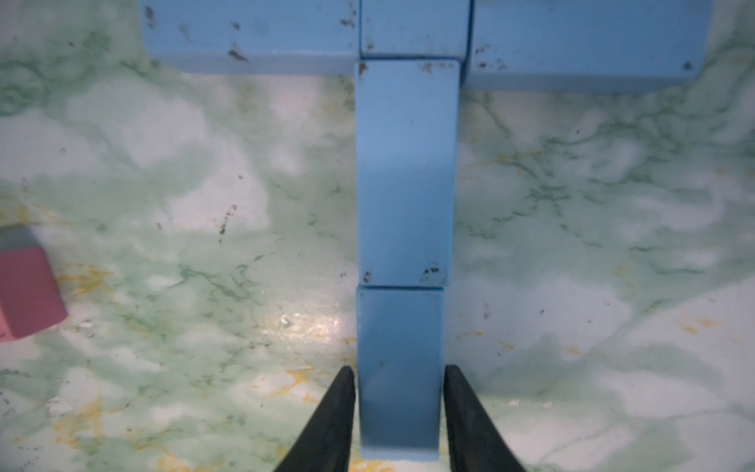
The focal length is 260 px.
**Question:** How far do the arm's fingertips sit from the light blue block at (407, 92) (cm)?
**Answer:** approx. 8.9 centimetres

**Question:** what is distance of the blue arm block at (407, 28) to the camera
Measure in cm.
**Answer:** approx. 7.2 centimetres

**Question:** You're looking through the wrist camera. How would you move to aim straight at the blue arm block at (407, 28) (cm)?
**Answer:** right 0.3 centimetres; up 10.2 centimetres

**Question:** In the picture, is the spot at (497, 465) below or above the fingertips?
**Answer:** below

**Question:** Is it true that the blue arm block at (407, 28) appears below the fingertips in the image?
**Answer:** no

